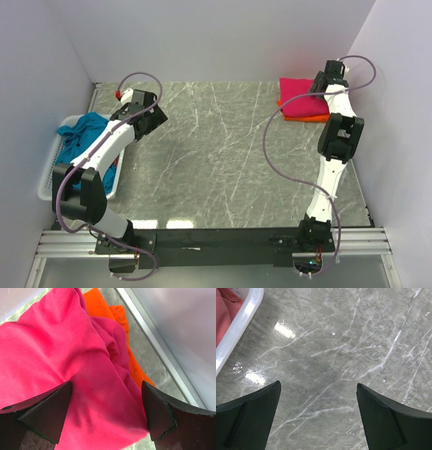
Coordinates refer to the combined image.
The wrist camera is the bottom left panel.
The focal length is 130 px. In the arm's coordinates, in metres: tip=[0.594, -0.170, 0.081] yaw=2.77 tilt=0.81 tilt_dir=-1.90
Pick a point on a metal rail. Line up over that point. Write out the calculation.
Metal rail: pixel (158, 345)
Going straight down, the gripper lands at: (106, 384)
Offset right in the picture ≈ 0.079 m
Offset up in the picture ≈ 0.050 m
Picture right, in the arm's axes = (cos(yaw), sin(yaw)) = (cos(2.77), sin(2.77)) = (-0.932, 0.363)
Picture up, in the arm's axes = (-sin(yaw), cos(yaw)) = (-0.363, -0.932)
Move = offset right · picture right + offset up · picture up = 0.079 · (-0.932, 0.363) + 0.050 · (-0.363, -0.932) = (-0.092, -0.018) m
New position = tip + move = (0.594, -0.170) + (-0.092, -0.018) = (0.502, -0.188) m
Distance to move = √((-0.092)² + (-0.018)²) = 0.094 m
Lined up before moving (within 0.02 m)? 0.094 ≥ 0.02, so no
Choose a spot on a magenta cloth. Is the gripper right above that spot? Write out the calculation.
Magenta cloth: pixel (50, 348)
Going straight down, the gripper lands at: (106, 384)
Offset right in the picture ≈ -0.056 m
Offset up in the picture ≈ 0.039 m
Picture right, in the arm's axes = (cos(yaw), sin(yaw)) = (cos(2.77), sin(2.77)) = (-0.932, 0.363)
Picture up, in the arm's axes = (-sin(yaw), cos(yaw)) = (-0.363, -0.932)
Move = offset right · picture right + offset up · picture up = -0.056 · (-0.932, 0.363) + 0.039 · (-0.363, -0.932) = (0.038, -0.057) m
New position = tip + move = (0.594, -0.170) + (0.038, -0.057) = (0.632, -0.227) m
Distance to move = √(0.038² + (-0.057)²) = 0.069 m
Lined up (within 0.02 m)? 0.069 ≥ 0.02, so no
